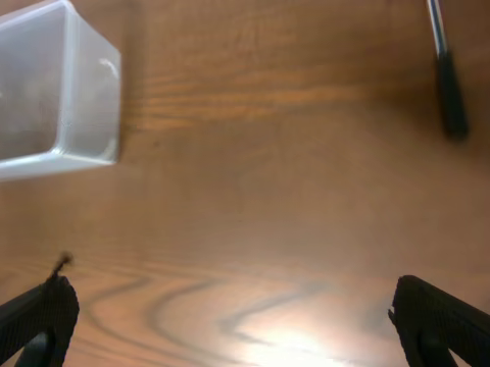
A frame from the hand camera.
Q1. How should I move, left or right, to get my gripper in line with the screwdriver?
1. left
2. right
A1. 2.

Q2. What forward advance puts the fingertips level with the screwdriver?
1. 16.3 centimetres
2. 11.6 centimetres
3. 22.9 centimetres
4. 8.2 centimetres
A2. 3.

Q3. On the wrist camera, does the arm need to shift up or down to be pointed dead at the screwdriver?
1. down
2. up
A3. 2.

